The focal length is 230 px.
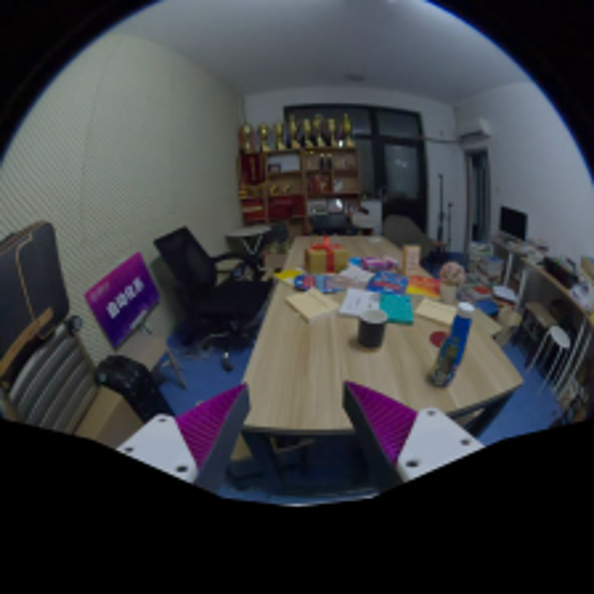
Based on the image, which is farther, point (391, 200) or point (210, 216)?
point (391, 200)

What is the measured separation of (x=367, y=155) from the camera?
3014 mm

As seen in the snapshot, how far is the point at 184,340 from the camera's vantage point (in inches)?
74.66

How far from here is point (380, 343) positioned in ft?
2.060

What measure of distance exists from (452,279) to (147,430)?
3.188ft

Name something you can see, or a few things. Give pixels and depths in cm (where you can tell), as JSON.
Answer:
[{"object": "long wooden table", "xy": [319, 372], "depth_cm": 57.1}, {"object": "blue bottle", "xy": [457, 340], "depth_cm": 41.5}, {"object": "wooden shelf", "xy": [298, 165], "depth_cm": 308.3}, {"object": "monitor", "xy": [513, 229]}, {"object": "dark cup", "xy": [372, 332], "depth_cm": 60.0}, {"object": "purple sign", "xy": [123, 295], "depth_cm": 118.3}]

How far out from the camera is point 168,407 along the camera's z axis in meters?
1.032

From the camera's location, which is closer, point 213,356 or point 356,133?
point 213,356

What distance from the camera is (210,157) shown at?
7.262ft

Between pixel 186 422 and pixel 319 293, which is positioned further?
pixel 319 293

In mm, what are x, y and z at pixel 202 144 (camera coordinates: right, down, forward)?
(-1055, -1668, 1984)

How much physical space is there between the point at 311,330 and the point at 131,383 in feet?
2.852

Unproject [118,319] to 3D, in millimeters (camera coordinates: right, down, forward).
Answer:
(-1140, 151, 1122)

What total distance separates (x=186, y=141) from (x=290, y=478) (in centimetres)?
276.2

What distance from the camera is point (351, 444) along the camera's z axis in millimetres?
1062

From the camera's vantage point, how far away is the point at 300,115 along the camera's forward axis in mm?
2801

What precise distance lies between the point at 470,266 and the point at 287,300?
7.640ft

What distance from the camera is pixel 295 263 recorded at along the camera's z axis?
1.367 metres
